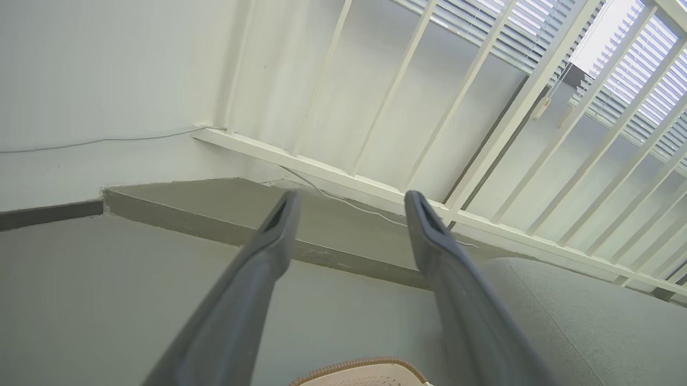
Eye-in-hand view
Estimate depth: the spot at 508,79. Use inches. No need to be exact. 36 in
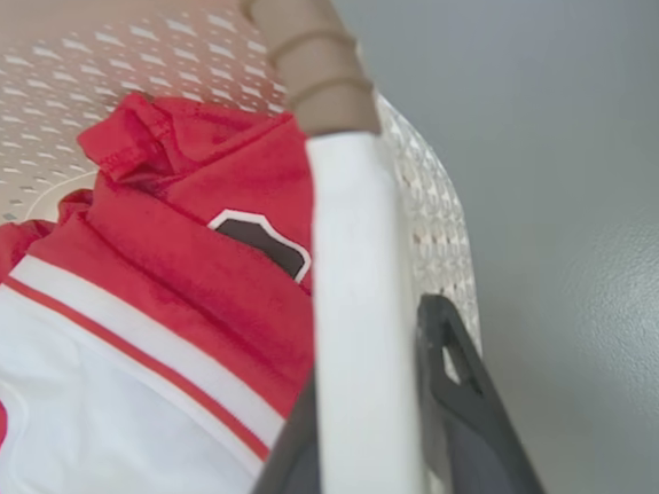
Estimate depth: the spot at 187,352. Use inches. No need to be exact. 7 in
